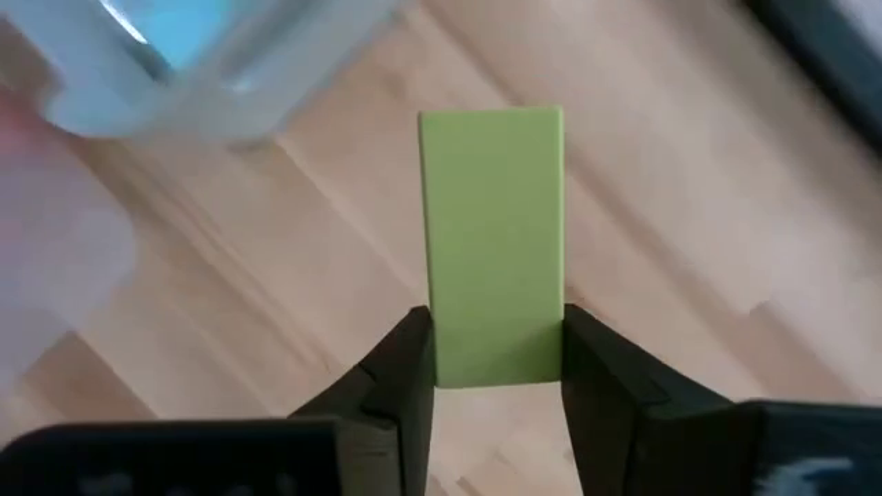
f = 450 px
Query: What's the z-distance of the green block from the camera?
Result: Around 0.091 m.
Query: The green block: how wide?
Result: 0.028 m, roughly.
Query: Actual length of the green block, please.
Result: I'd put the green block at 0.058 m.
